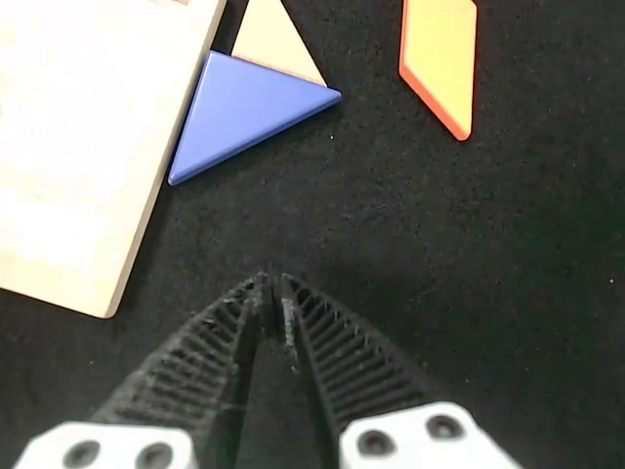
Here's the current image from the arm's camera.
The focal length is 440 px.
What distance is the tan triangle at pixel [273, 38] from the camera at?
a. 8.9 inches
b. 2.8 inches
c. 6.1 inches
d. 4.1 inches
Answer: c.
the depth at the orange parallelogram at pixel [439, 58]?
a. 9.7 inches
b. 6.4 inches
Answer: b.
Find the depth of the dark blue triangle at pixel [250, 107].
a. 2.3 inches
b. 6.0 inches
c. 3.7 inches
d. 9.5 inches
Answer: b.
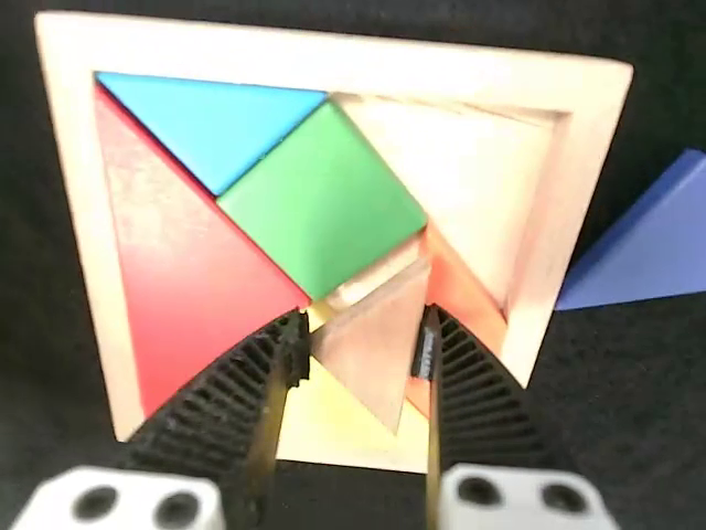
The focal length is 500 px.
What distance is the dark blue triangle at pixel [650, 237] from the camera at?
a. 4.8 inches
b. 3.2 inches
Answer: a.
the depth at the pale tan wooden triangle at pixel [371, 364]?
a. 3.0 inches
b. 4.7 inches
c. 2.0 inches
d. 1.3 inches
Answer: b.
Find the depth of the light blue triangle at pixel [216, 122].
a. 4.6 inches
b. 2.9 inches
c. 1.1 inches
d. 1.8 inches
Answer: a.
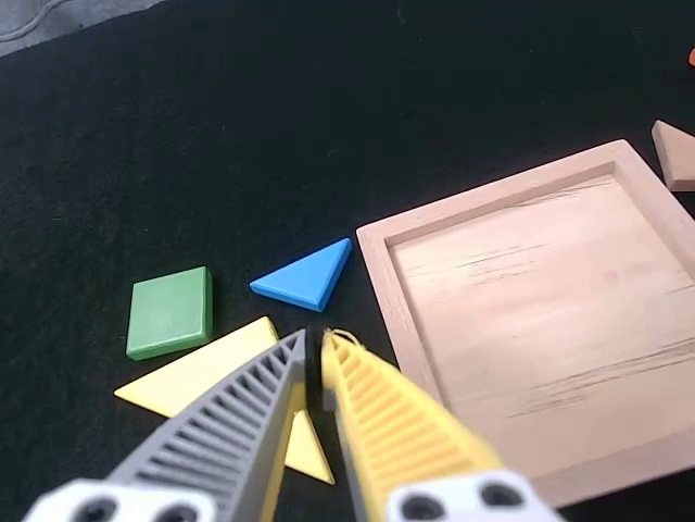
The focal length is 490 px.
What distance is the yellow triangle at pixel [201, 375] from the camera at?
a. 7.3 inches
b. 20.5 inches
c. 34.2 inches
d. 12.2 inches
Answer: a.
the depth at the tan triangle at pixel [679, 156]?
a. 11.9 inches
b. 7.4 inches
Answer: b.
Find the depth of the light blue triangle at pixel [306, 278].
a. 4.0 inches
b. 7.9 inches
Answer: b.
